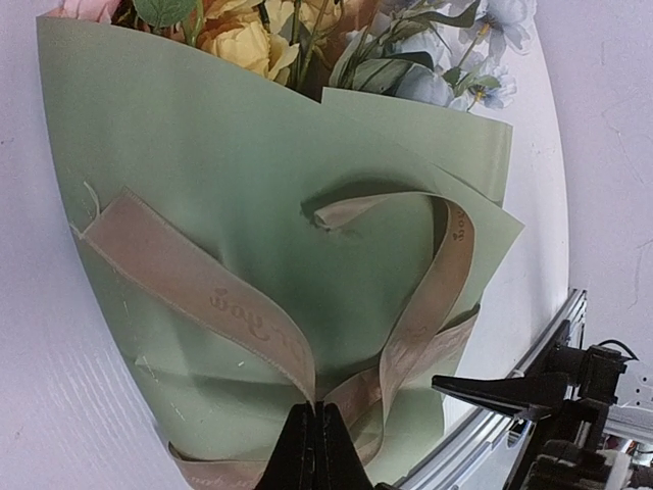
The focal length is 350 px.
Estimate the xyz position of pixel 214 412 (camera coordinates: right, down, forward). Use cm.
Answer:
(-5.0, 8.4, 14.9)

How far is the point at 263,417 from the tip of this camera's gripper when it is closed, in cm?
8.2

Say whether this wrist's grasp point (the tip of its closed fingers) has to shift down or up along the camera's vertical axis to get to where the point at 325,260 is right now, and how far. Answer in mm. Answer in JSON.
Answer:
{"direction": "up", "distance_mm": 41}

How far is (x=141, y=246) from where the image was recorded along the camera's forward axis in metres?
0.125

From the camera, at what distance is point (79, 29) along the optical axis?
0.100 meters

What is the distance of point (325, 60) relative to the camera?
0.164m

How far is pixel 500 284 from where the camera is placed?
0.366m

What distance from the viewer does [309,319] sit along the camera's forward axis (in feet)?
0.558

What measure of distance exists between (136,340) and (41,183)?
0.293ft

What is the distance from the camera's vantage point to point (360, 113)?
15.5cm

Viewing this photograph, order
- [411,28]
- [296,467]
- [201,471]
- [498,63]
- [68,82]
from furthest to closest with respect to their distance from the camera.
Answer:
1. [498,63]
2. [411,28]
3. [201,471]
4. [68,82]
5. [296,467]

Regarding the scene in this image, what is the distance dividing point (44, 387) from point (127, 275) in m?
0.090

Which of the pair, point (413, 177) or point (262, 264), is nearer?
point (262, 264)

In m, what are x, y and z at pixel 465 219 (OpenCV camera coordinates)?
(0.086, -0.011, 0.190)

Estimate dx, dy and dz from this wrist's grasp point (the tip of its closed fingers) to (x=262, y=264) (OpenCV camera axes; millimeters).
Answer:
(-25, -40, 58)

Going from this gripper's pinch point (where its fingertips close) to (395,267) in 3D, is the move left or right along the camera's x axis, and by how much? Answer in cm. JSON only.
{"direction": "right", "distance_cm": 4.3}

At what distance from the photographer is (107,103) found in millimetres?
111

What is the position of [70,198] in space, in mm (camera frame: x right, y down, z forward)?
(-100, -16, 115)

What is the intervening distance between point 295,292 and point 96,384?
119 mm

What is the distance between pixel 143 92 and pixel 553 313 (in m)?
0.642

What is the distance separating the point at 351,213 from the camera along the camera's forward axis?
165mm

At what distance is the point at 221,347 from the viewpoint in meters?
0.149

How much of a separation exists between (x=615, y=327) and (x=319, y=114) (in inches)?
28.41

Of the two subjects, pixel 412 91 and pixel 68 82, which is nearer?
pixel 68 82

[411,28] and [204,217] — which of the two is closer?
[204,217]

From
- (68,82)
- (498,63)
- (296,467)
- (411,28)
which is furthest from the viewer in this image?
(498,63)
